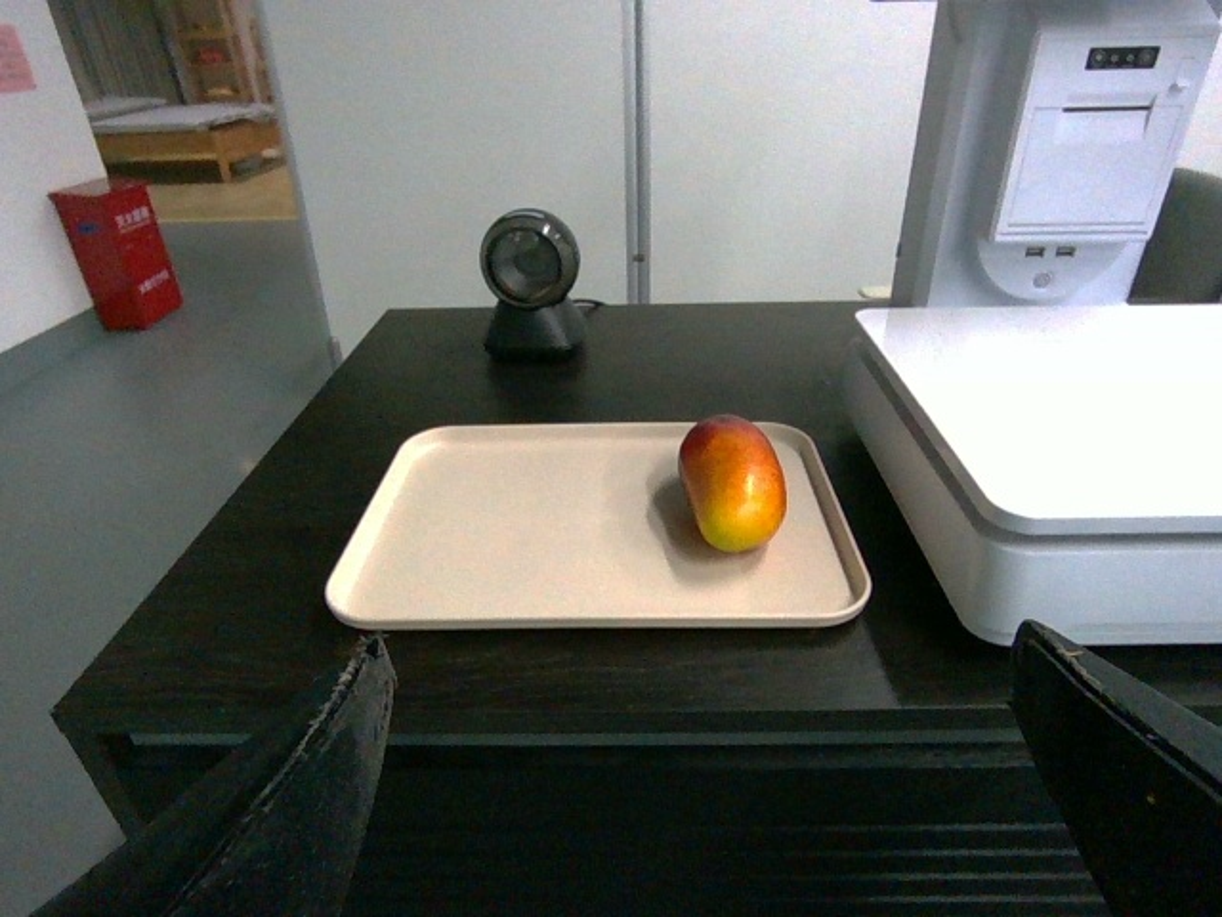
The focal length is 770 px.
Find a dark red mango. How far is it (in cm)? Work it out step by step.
Pixel: (732, 482)
Edges: (686, 498), (781, 469)
Apparent size = √((781 − 686)² + (498 − 469)²) = 99 px
True size ≈ 5.8 cm
Depth = focal length × true size / apparent size = 770 × 5.8 / 99 = 45.1 cm
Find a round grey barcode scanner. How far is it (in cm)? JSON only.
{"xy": [533, 285], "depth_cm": 71.3}
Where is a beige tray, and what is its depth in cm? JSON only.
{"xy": [518, 535], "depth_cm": 48.6}
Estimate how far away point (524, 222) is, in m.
0.693
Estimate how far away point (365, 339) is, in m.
0.787
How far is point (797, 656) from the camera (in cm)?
39.4
